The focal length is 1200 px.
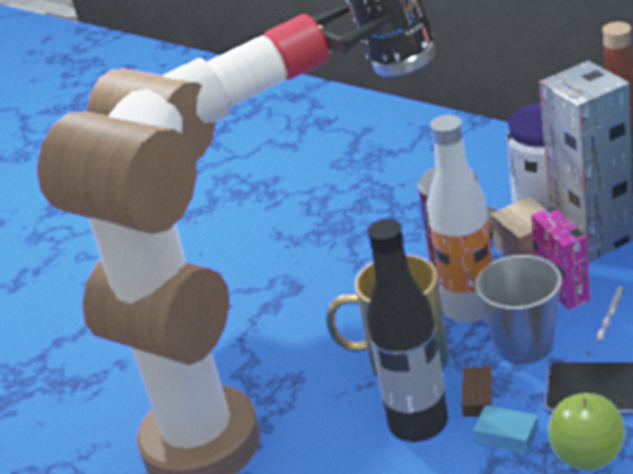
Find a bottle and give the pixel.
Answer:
[457,223]

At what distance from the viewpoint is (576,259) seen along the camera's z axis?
1226 mm

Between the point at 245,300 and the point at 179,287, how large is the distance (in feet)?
1.12

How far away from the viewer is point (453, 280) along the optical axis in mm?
1244

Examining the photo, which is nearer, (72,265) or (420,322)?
(420,322)

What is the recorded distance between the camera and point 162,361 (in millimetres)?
1087

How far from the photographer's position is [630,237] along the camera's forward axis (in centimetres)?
133.0

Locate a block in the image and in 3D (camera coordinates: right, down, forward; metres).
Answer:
(506, 428), at (0.178, 0.180, 1.112)

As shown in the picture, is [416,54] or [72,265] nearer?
[416,54]

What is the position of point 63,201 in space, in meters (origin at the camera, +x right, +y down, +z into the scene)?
(-0.204, -0.030, 1.007)

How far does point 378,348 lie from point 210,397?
164mm

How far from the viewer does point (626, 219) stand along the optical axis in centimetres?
131.3

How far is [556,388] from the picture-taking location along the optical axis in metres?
1.16

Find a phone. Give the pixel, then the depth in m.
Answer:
[628, 386], 1.139 m

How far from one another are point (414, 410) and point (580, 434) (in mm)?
163

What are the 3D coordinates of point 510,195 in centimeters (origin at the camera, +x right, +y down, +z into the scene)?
(23.7, -5.0, 145.2)

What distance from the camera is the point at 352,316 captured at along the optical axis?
131.7 cm

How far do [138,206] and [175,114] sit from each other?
22.7 centimetres

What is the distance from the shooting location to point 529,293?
122.7 cm
